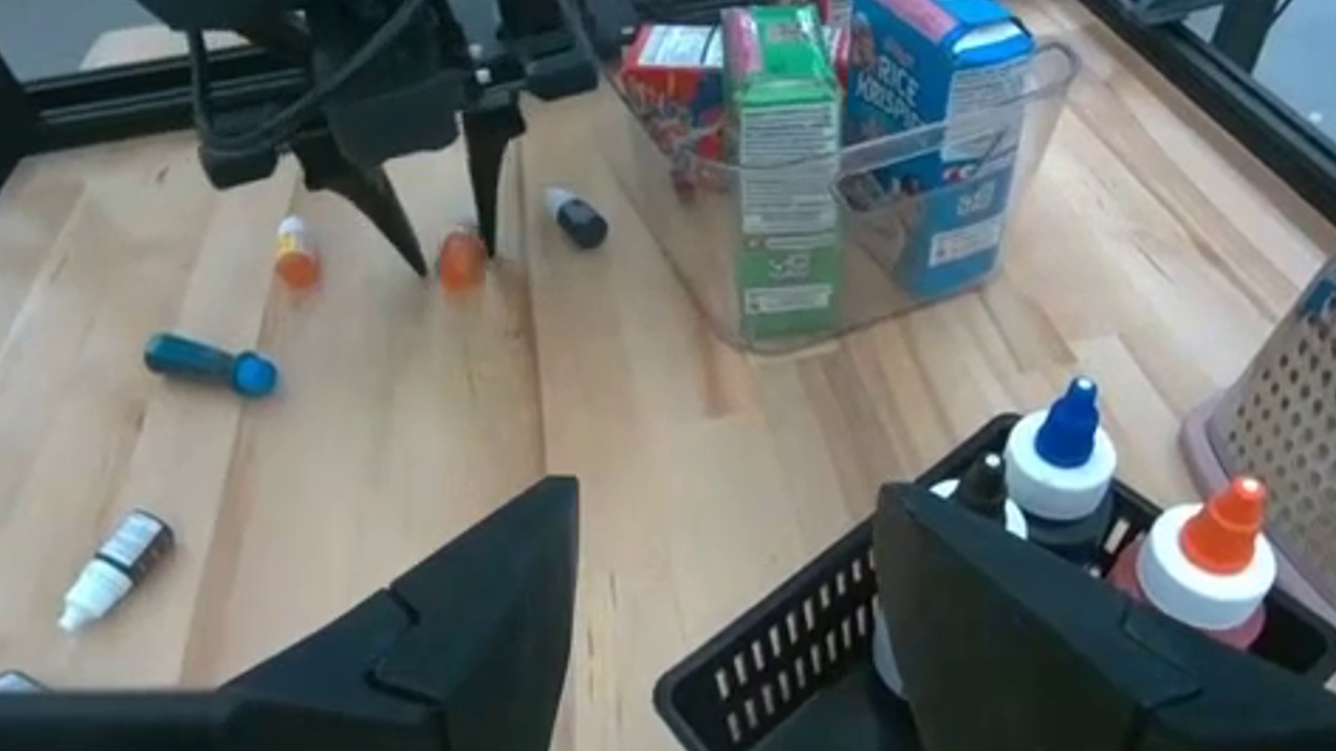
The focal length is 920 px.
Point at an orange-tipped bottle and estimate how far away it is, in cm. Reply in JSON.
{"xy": [1196, 566], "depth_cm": 21.5}
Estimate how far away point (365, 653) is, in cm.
6.4
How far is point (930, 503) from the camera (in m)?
0.096
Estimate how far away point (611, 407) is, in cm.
40.0
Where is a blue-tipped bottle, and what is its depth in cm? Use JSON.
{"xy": [1057, 447], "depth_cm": 23.6}
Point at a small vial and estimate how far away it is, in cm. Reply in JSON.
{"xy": [136, 546], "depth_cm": 35.1}
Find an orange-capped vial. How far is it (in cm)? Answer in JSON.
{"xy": [300, 266], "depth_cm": 47.5}
